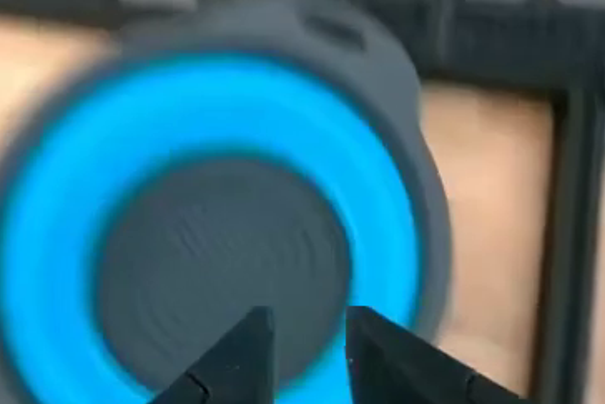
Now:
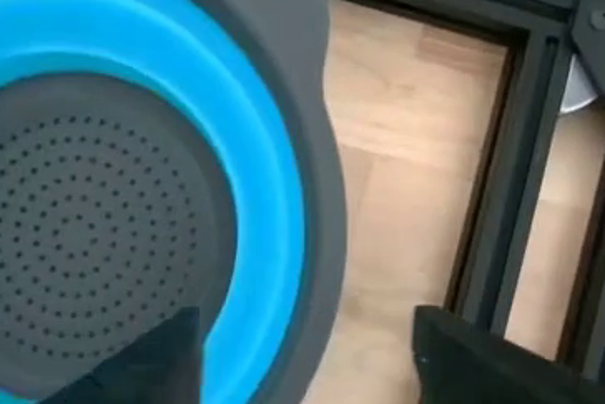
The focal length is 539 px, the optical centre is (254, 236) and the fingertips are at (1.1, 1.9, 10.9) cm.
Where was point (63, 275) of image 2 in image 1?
[212, 307]
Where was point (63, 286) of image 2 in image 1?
[212, 316]
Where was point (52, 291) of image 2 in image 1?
[203, 320]
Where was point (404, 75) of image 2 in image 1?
[473, 132]
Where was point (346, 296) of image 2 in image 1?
[454, 317]
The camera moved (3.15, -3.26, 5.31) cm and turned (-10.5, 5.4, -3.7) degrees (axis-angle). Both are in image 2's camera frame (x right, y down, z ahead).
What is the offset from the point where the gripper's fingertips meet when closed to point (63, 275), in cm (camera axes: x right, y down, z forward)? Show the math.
In image 1: (212, 307)
Lens distortion: small
Without the rotation = (212, 307) rotated by (10.5, -5.4, 3.7) degrees = (159, 204)
Shift in x = 159 - 63 = 96 px
Pixels from centre = 159 - 254 = -95 px
Depth = (focal length × move right - pixels from centre × move ahead) / shift = (539 × 3.15 - (-95) × 5.31) / 96 = (1697.85 - (-504.45)) / 96 = 2202.3 / 96 = 22.9 cm
Right of the camera = (x - centre x) × depth / focal length = (63 - 254) × 22.9 / 539 = -8.1 cm
Down from the camera = (y - centre y) × depth / focal length = (275 - 236) × 22.9 / 539 = 1.7 cm
From the fingertips = (right, down, depth) - fingertips = (-8.1, 1.7, 22.9) - (1.1, 1.9, 10.9) = (-9.2, -0.2, 12.0) cm
Between the fingers? no
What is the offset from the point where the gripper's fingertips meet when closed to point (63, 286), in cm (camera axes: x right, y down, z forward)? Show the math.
In image 1: (212, 316)
Lens distortion: small
Without the rotation = (212, 316) rotated by (10.5, -5.4, 3.7) degrees = (159, 212)
Shift in x = 159 - 63 = 96 px
Pixels from centre = 159 - 254 = -95 px
Depth = (focal length × move right - pixels from centre × move ahead) / shift = (539 × 3.15 - (-95) × 5.31) / 96 = (1697.85 - (-504.45)) / 96 = 2202.3 / 96 = 22.9 cm
Right of the camera = (x - centre x) × depth / focal length = (63 - 254) × 22.9 / 539 = -8.1 cm
Down from the camera = (y - centre y) × depth / focal length = (286 - 236) × 22.9 / 539 = 2.1 cm
From the fingertips = (right, down, depth) - fingertips = (-8.1, 2.1, 22.9) - (1.1, 1.9, 10.9) = (-9.2, 0.2, 12.0) cm
Between the fingers? no
